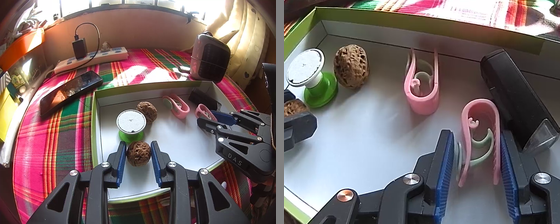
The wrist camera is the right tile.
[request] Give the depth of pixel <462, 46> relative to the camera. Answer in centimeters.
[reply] 15.2 cm.
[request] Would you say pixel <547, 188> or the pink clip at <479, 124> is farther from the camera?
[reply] The pink clip at <479, 124>.
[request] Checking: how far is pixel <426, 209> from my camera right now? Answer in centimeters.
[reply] 7.4 cm.
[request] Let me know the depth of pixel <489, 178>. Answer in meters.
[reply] 0.119 m.
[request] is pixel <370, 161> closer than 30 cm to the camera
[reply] Yes.
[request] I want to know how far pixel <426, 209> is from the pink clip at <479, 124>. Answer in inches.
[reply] 2.8 in.
